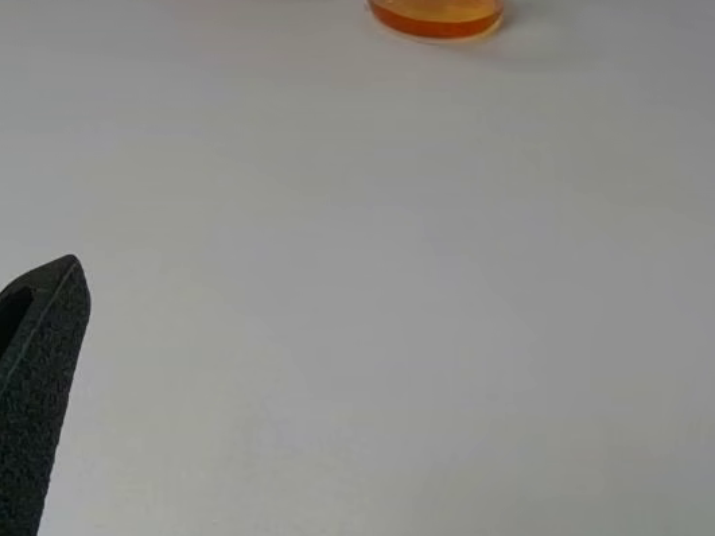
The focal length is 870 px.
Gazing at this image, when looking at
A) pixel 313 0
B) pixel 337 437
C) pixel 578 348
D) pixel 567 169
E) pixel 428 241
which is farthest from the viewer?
pixel 313 0

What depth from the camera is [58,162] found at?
14.32 inches

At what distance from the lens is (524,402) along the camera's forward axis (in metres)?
0.276

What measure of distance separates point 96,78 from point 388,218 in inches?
6.64

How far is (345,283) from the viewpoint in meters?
0.316

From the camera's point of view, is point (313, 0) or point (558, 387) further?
point (313, 0)

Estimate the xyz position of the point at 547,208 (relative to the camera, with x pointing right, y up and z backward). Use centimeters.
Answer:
(7.7, 2.4, -35.3)

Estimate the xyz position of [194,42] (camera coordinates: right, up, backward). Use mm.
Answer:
(-83, 114, -448)

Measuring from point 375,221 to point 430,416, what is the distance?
9.8 centimetres

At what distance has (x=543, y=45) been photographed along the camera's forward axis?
17.90 inches

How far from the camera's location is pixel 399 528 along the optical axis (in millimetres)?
240

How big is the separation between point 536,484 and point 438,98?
0.704ft

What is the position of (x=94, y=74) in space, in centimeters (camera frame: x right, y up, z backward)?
(-12.4, 9.1, -41.8)

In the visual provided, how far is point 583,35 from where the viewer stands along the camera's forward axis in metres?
0.462

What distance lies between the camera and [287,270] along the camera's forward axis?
1.048 ft

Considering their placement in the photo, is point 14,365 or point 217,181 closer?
point 14,365

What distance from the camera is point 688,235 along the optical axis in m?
0.343

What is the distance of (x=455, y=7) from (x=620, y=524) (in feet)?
0.996

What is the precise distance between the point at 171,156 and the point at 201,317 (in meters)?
0.098

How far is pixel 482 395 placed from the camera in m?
0.278

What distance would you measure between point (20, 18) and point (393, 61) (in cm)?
19.7

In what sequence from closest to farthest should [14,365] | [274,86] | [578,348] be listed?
1. [14,365]
2. [578,348]
3. [274,86]

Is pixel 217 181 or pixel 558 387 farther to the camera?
pixel 217 181
